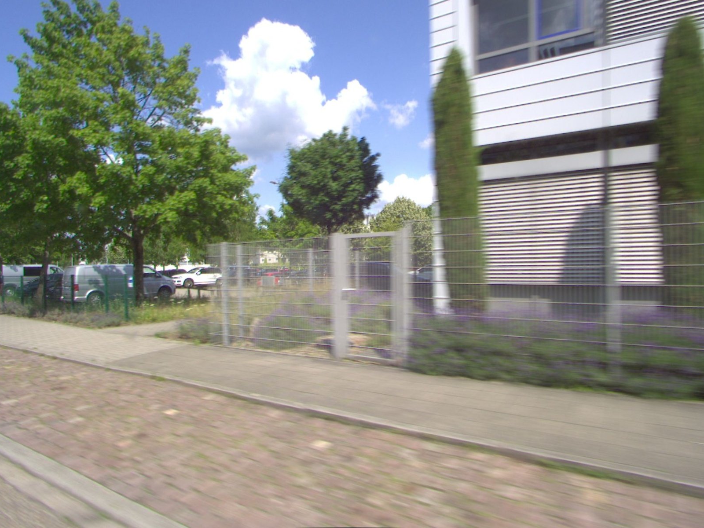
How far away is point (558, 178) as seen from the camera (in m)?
7.56

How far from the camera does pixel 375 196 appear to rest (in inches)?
600

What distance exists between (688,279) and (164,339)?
28.7 ft

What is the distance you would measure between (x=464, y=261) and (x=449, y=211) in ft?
2.23

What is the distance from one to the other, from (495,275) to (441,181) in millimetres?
2810

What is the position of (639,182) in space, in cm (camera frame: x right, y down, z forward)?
(457, -124, 695)

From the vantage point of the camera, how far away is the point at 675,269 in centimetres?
547

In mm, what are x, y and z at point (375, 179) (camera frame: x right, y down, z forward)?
(822, -2861, 15327)

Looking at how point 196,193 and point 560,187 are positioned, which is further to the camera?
point 196,193

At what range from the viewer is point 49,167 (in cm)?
1239

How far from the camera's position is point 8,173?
40.1 ft

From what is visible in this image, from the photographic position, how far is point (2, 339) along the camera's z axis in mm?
9499

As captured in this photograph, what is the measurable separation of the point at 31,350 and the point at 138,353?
249cm

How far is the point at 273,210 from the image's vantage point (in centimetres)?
2877

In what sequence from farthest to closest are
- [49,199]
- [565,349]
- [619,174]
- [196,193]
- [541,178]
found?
[49,199] → [196,193] → [541,178] → [619,174] → [565,349]

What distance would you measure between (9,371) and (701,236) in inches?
394

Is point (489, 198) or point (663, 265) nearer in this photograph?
point (663, 265)

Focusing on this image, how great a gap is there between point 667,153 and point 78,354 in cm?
949

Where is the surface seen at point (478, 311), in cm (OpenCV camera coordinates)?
(175, 63, 596)

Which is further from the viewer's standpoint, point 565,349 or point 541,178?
point 541,178

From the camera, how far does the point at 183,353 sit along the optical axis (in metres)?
7.38

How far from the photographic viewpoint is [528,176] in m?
7.69

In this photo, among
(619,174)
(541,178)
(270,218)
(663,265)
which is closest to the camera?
(663,265)
